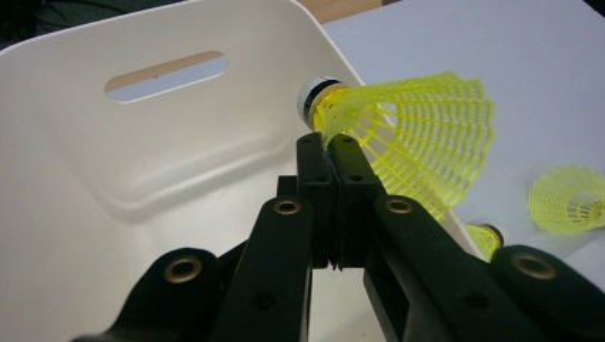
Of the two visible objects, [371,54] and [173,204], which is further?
[371,54]

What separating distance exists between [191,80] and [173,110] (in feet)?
0.377

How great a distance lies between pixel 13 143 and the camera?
0.527 feet

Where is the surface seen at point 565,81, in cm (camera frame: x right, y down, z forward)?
(33.8, -11.5, 39.4)

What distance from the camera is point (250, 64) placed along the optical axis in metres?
0.232

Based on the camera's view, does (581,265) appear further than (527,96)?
No

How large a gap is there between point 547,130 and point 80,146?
0.462 metres

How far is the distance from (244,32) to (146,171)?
0.150 meters

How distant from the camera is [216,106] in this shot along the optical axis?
0.254m

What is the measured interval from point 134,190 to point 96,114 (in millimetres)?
83

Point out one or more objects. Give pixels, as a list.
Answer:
- mesh skirt (420, 143)

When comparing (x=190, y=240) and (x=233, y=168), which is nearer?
(x=190, y=240)

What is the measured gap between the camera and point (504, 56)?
404 mm

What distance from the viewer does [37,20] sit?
4.085ft

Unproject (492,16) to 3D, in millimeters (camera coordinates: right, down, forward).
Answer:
(272, -222, 439)

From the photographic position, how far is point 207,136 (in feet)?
0.910

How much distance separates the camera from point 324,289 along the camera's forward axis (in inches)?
10.02

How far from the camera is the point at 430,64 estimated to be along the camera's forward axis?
0.384 m
